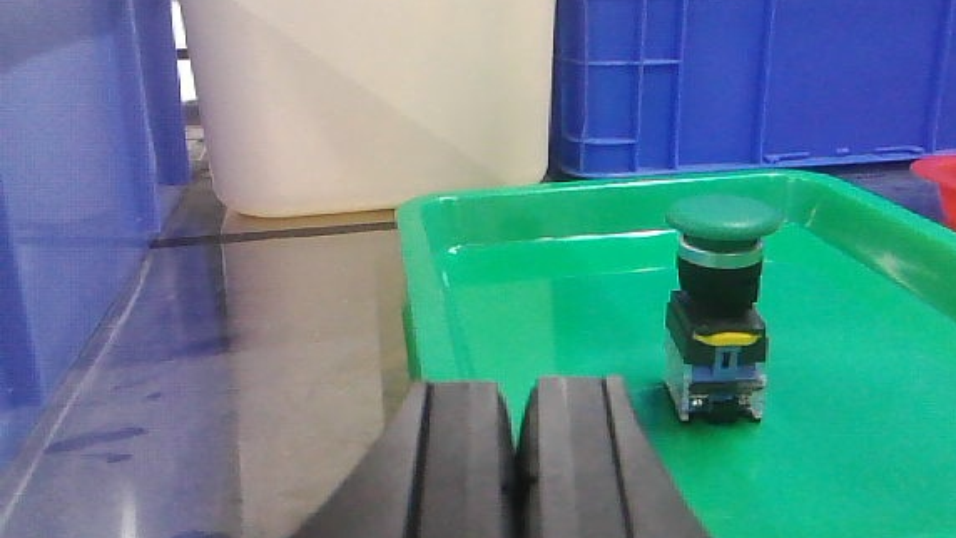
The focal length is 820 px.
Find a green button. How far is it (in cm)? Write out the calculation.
Location: (707, 219)
Opposite edges: (667, 219), (783, 219)
Size in the image = 783 − 667 = 116 px
Real size ≈ 3.8 cm
Distance from the camera = focal length × real size / size in the image = 820 × 3.8 / 116 = 26.9 cm
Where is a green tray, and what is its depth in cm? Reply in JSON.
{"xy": [905, 461], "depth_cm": 27.2}
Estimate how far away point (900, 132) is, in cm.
61.7
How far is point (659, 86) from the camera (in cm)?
57.1
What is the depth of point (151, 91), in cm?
48.2
